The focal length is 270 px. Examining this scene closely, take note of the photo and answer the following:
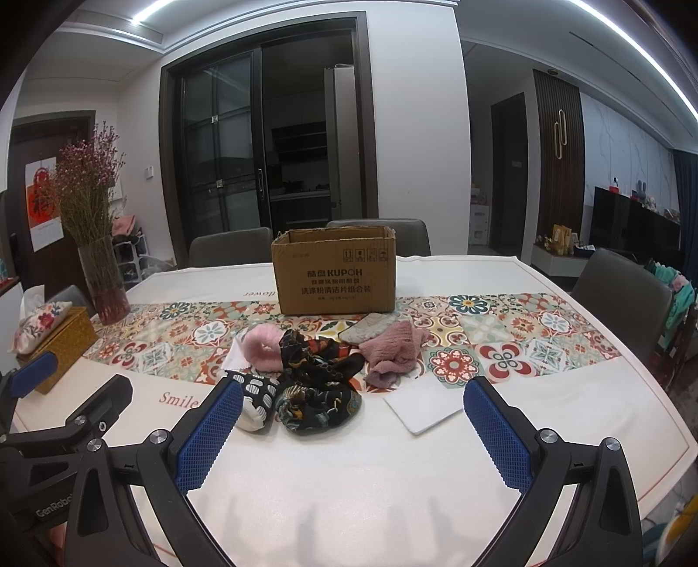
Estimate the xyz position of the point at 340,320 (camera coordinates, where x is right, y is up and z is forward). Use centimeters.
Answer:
(-2.5, -3.8, 52.3)

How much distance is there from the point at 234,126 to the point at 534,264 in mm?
2952

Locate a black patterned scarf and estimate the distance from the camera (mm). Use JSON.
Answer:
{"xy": [321, 380], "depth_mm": 326}

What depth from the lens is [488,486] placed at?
0.203 metres

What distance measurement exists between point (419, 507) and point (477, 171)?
4.186m

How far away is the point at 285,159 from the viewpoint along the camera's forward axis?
137.27 inches

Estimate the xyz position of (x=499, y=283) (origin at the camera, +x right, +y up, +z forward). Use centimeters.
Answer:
(39.1, 4.6, 64.2)

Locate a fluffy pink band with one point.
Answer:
[260, 347]

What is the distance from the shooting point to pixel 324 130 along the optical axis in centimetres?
308.8

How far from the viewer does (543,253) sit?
2.105 meters

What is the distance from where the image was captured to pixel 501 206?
3166mm

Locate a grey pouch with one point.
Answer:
(367, 327)

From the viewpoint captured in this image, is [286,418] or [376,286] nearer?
[286,418]

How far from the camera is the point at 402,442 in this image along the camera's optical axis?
27.2cm

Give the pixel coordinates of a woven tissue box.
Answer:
(59, 345)

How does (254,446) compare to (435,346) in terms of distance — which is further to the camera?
(435,346)

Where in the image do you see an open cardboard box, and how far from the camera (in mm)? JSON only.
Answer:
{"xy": [334, 273], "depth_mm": 498}

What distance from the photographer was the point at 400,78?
1.178 metres

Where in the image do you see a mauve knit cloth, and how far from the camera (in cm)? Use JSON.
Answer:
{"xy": [393, 349], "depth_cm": 36.7}

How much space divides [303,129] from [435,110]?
2.467 meters

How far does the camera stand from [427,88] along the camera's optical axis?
47.09 inches

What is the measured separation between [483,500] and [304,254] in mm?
463

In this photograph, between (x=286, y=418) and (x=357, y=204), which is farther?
(x=357, y=204)
